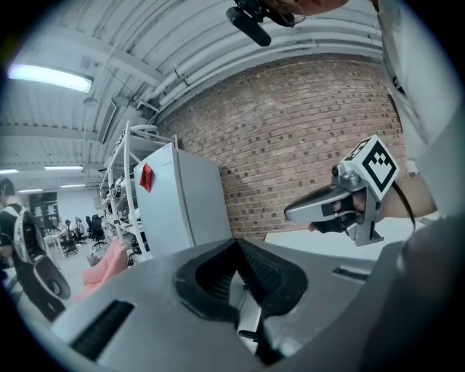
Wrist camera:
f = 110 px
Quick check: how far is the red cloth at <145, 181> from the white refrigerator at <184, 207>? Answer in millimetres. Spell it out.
Three hundred twenty-eight millimetres
